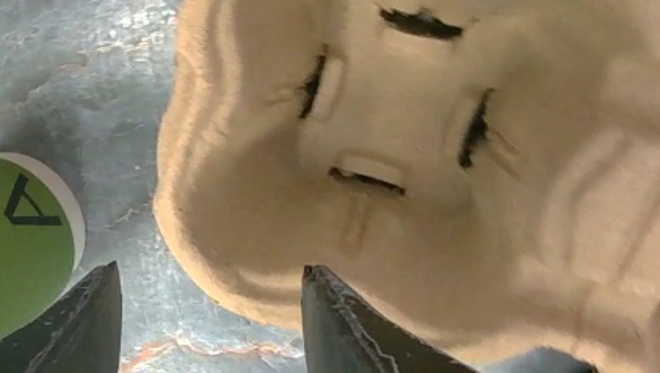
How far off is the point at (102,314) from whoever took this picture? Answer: 113 mm.
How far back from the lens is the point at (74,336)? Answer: 95 mm.
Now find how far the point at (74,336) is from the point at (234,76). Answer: 77 mm.
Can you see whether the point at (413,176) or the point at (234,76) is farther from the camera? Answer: The point at (413,176).
